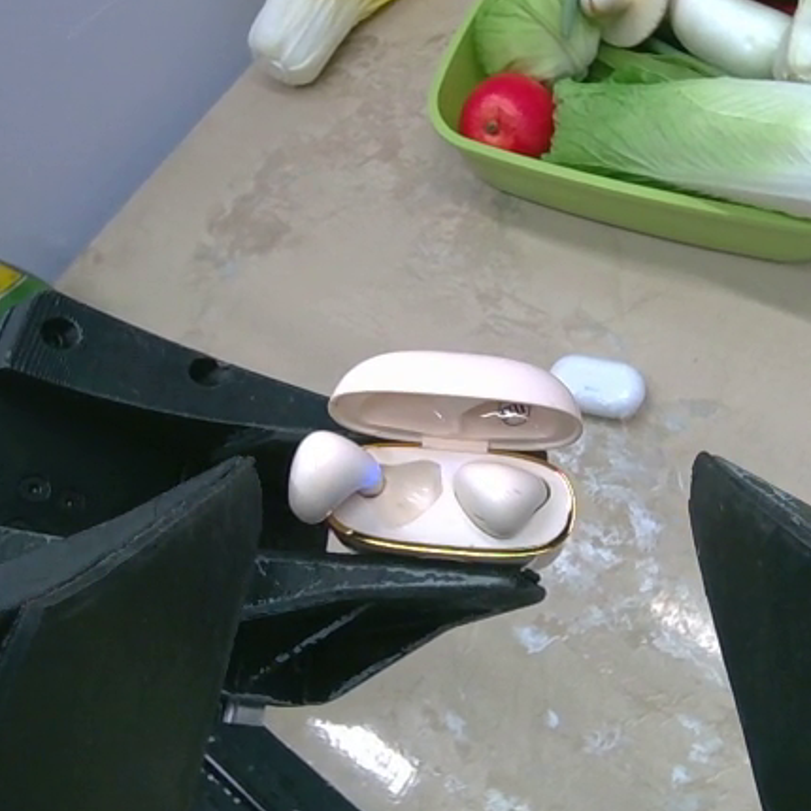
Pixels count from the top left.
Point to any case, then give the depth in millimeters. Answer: x=427, y=547, 153 mm
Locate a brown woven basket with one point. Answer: No brown woven basket in view
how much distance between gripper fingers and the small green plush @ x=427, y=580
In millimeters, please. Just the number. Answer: No small green plush in this image
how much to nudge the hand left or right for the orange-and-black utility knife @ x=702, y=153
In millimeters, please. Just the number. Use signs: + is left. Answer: Not in view
